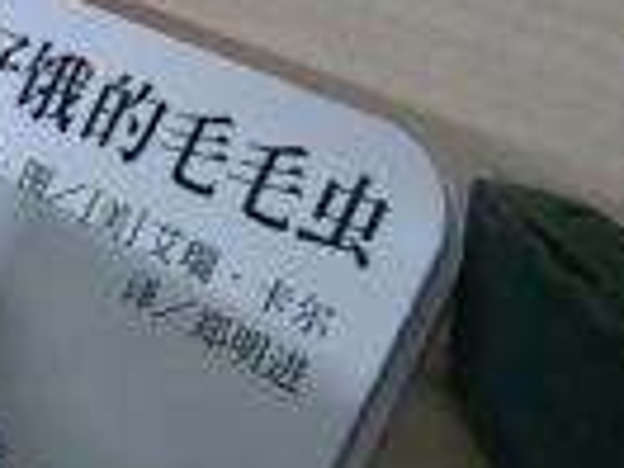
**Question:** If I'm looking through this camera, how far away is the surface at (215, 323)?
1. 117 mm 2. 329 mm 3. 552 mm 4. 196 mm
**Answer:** 1

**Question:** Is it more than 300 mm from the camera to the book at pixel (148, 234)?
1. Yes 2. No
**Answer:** 2

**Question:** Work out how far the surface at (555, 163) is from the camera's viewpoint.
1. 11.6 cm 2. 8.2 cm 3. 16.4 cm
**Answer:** 1

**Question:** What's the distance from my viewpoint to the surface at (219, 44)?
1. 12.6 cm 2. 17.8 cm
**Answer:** 1

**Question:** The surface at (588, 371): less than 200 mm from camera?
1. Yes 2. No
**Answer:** 1

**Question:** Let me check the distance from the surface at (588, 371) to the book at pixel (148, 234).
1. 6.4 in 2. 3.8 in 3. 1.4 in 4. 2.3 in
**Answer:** 4

